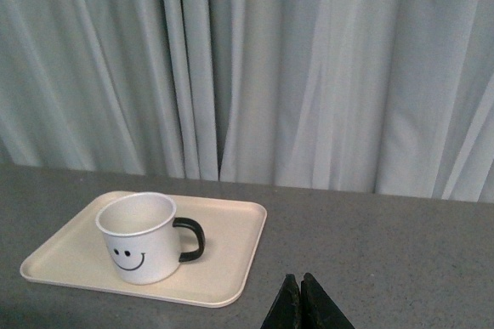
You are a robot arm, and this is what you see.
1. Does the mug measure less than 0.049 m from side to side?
nope
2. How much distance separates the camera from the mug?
around 0.467 m
